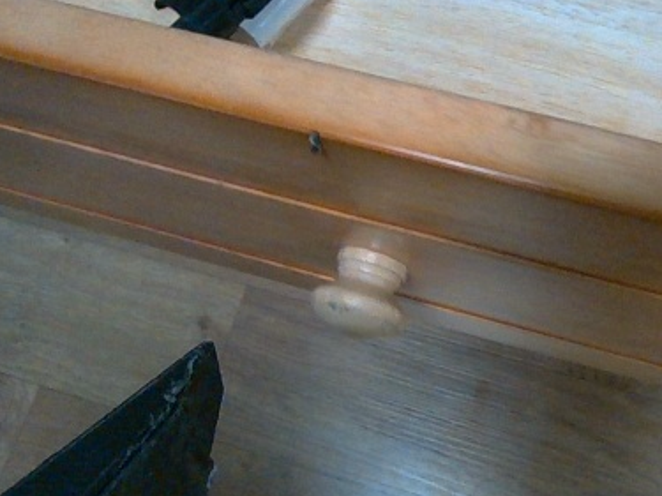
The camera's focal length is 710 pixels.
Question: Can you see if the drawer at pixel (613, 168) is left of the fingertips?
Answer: No

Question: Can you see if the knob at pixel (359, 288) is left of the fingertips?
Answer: Yes

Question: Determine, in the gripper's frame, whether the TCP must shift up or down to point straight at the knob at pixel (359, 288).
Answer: In the gripper's frame, the vertical direction toward the knob at pixel (359, 288) is down.

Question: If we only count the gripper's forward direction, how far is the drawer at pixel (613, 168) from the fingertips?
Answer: The forward offset of the drawer at pixel (613, 168) from the gripper's fingertips along the gripper's pointing direction is 3 centimetres.

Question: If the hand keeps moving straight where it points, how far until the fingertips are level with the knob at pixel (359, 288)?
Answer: Counting only the direction the gripper points, the knob at pixel (359, 288) is ahead of the jaw tips by 6 centimetres.

